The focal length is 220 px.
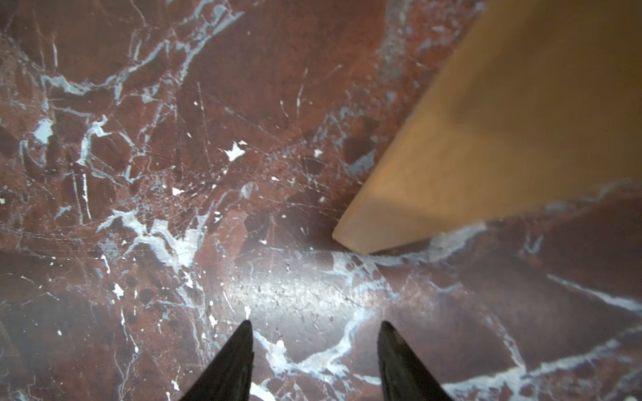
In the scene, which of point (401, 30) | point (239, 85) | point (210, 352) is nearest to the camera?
point (401, 30)

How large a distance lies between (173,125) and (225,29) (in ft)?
0.21

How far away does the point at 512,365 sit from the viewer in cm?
12.2

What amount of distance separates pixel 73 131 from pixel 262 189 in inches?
5.92

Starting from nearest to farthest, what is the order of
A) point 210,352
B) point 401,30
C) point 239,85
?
point 401,30
point 239,85
point 210,352

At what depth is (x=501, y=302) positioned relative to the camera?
0.392ft

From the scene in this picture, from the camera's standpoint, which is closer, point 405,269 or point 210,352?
point 405,269

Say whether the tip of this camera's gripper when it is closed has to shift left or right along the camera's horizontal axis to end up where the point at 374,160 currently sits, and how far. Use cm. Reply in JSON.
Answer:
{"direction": "right", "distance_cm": 3.3}

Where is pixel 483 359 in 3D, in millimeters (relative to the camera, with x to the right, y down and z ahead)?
(95, 82, 125)

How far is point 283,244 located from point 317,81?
3.58 inches

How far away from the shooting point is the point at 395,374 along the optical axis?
75 millimetres

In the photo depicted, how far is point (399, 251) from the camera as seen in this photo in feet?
0.42

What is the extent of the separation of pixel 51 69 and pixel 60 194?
84 millimetres

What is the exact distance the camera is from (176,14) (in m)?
0.14

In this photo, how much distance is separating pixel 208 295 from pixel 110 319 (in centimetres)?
9.7

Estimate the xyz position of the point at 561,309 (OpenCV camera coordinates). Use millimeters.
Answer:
(126, 51, 114)

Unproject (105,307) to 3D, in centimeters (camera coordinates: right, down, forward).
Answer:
(-16.7, 7.9, 18.0)

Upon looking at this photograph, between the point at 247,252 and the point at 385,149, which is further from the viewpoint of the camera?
the point at 247,252

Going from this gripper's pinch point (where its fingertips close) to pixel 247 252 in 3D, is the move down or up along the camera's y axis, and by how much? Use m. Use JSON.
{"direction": "up", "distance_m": 0.020}

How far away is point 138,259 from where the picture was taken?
0.17 m

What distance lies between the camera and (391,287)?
0.13 meters

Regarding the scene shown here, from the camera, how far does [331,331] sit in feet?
0.47

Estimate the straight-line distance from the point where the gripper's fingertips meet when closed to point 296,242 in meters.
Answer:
0.05

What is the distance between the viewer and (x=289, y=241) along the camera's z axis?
140 millimetres

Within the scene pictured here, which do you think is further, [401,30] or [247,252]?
[247,252]

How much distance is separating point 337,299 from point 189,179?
119 millimetres

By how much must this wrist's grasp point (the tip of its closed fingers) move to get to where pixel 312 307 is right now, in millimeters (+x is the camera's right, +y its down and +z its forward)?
(-1, 12, 47)
